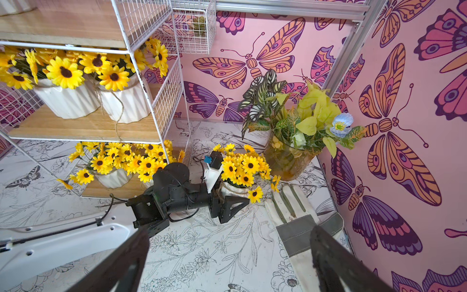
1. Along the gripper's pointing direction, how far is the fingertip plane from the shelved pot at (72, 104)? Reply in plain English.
10.0 in or so.
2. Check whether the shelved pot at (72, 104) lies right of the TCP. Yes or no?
no
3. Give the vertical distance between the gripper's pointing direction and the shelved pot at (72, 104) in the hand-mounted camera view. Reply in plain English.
Approximately 0.4 in up.
